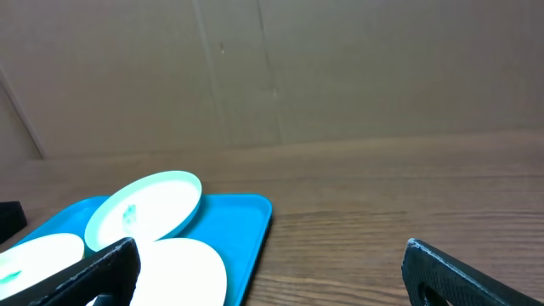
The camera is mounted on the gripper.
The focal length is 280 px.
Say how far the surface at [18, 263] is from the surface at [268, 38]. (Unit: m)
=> They're about 0.568 metres apart.
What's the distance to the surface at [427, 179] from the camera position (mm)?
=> The surface at [427, 179] sits about 423 millimetres away.
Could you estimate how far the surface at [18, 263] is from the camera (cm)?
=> It's roughly 40.4 centimetres from the lens.
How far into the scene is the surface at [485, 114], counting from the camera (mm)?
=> Approximately 521 millimetres.
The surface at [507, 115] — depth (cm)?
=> Looks like 51.2 centimetres.
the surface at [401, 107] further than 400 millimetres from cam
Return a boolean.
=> true
